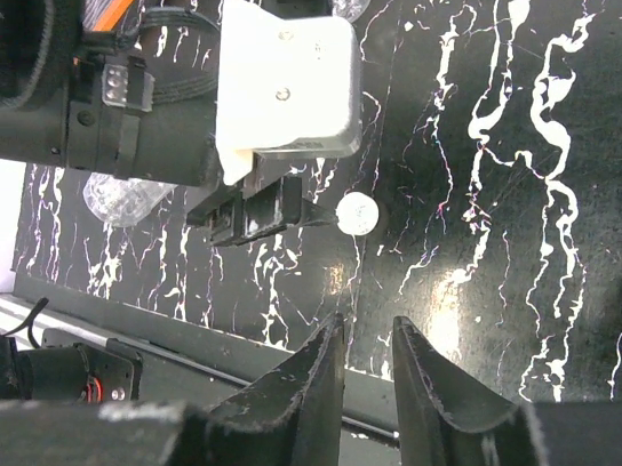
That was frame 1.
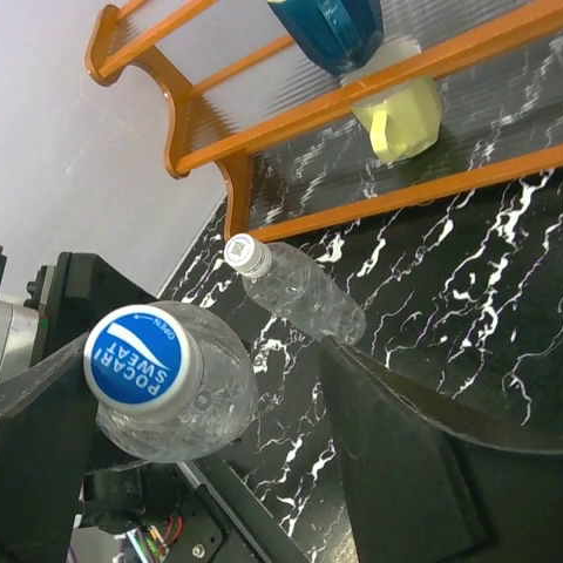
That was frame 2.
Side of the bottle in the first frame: left.
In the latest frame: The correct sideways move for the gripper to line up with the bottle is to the left.
